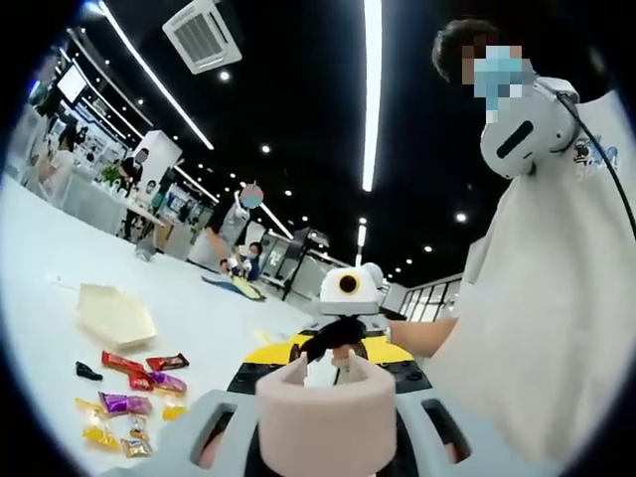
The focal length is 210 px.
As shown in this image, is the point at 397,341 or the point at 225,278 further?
the point at 225,278

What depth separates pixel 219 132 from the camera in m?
3.349

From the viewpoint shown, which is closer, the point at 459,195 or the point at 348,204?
the point at 459,195

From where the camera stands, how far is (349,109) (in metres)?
2.060

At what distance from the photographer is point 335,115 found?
2239mm

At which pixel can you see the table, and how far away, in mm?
(199,318), 582 mm

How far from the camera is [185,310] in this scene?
0.571 metres

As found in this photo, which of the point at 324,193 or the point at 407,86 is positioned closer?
the point at 407,86

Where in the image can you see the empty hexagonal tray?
(114,313)

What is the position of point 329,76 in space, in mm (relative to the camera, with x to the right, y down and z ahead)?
(56, -1768, 1688)

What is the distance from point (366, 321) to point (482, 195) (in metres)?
2.914

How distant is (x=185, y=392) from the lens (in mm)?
238

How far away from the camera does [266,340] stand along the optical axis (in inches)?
28.95

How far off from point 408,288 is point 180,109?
304.55 inches

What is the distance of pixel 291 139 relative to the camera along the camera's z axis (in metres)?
2.983

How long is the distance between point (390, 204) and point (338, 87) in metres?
2.173

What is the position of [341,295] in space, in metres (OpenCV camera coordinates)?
(0.022, 0.066, 0.267)

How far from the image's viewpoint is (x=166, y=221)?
355.6cm

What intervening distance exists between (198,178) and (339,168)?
167.01 inches

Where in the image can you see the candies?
(134, 383)
